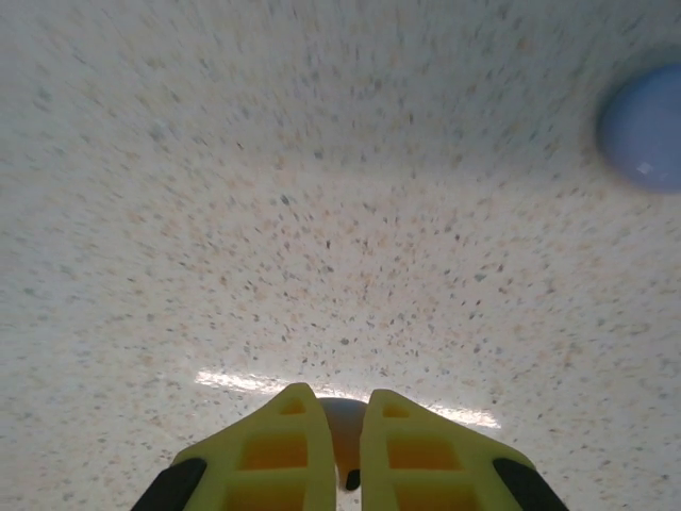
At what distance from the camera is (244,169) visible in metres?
0.20

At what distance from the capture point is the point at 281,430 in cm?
7.3

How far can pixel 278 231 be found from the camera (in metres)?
0.20

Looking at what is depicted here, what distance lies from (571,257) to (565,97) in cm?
6.8

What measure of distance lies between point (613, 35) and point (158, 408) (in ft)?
0.92

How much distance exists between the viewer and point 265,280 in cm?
20.6

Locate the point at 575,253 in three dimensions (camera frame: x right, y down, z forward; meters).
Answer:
(0.103, -0.003, 0.183)

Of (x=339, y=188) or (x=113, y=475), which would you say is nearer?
(x=339, y=188)

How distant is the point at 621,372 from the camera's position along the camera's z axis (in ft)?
0.61

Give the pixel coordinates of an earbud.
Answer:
(341,418)

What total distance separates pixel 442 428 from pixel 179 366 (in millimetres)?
183

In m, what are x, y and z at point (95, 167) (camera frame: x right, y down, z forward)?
(-0.126, -0.047, 0.211)

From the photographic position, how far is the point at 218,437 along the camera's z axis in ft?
0.23

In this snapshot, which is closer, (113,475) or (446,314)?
(446,314)

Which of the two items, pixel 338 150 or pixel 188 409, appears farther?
pixel 188 409

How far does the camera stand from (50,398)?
0.774 feet

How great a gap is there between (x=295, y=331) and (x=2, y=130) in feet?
0.61

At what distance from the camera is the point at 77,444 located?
238 mm
